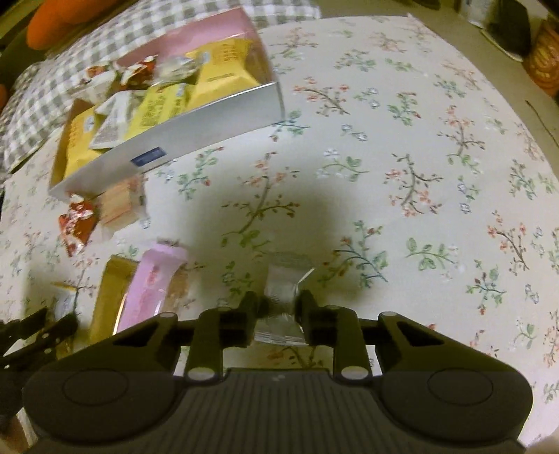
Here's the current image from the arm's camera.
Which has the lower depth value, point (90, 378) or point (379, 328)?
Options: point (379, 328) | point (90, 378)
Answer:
point (90, 378)
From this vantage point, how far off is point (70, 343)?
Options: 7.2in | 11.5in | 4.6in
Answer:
7.2in
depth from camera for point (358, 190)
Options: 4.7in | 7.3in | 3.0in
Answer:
7.3in
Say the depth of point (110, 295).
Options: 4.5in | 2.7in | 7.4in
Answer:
7.4in
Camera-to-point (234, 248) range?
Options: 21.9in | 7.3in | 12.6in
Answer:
7.3in
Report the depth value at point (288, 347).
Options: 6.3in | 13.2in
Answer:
6.3in
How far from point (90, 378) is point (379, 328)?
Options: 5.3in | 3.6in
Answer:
3.6in
